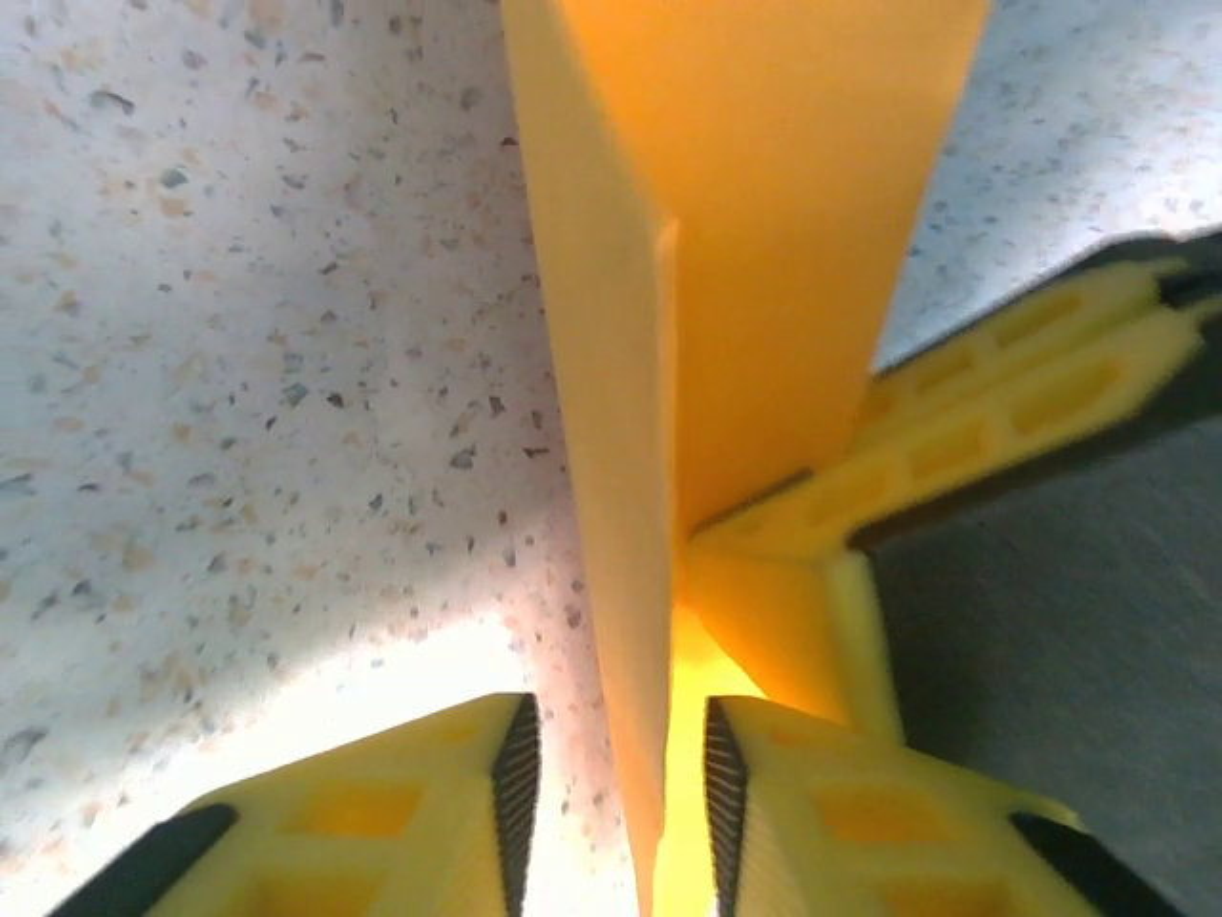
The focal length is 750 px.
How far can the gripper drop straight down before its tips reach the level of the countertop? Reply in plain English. I'd estimate 3.8 cm.
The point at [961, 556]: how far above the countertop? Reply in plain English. Its height is 7.1 cm.
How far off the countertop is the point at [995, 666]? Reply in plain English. It's 7.2 cm up.
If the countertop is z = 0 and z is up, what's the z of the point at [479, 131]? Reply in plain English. Its height is 0.0 cm.
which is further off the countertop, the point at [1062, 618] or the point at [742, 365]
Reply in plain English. The point at [1062, 618] is higher.
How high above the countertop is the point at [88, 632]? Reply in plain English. It's 0.0 cm up.
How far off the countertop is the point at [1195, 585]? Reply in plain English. It's 8.4 cm up.
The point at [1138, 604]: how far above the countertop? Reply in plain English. Its height is 8.1 cm.
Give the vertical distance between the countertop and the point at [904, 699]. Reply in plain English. It's 6.5 cm up.
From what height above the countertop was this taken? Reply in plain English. The camera is at 11.7 cm.
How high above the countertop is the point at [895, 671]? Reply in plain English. It's 6.5 cm up.
